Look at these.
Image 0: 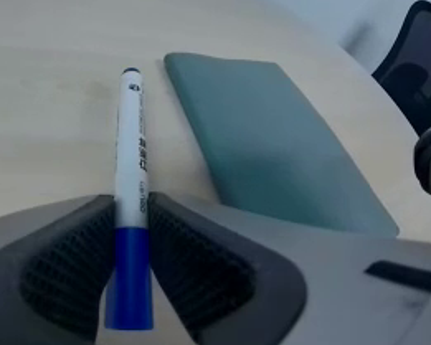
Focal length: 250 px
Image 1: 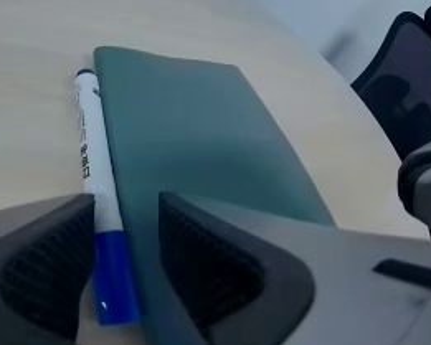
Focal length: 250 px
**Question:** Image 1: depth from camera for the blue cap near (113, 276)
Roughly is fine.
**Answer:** Roughly 0.13 metres.

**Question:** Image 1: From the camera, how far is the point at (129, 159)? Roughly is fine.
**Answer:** Its depth is about 0.14 metres.

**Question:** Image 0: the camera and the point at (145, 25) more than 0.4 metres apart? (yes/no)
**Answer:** No

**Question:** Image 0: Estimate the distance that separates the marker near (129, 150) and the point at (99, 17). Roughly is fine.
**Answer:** 0.19 metres

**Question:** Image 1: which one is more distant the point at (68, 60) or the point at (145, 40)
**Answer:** That would be the point at (145, 40).

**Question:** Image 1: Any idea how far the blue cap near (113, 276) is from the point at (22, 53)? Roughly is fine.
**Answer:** Best guess: 0.16 metres.

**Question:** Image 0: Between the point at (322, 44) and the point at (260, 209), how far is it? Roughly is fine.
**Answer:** The distance is about 0.48 metres.

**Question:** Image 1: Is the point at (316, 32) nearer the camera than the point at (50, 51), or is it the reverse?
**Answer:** The point at (50, 51) is nearer the lens.

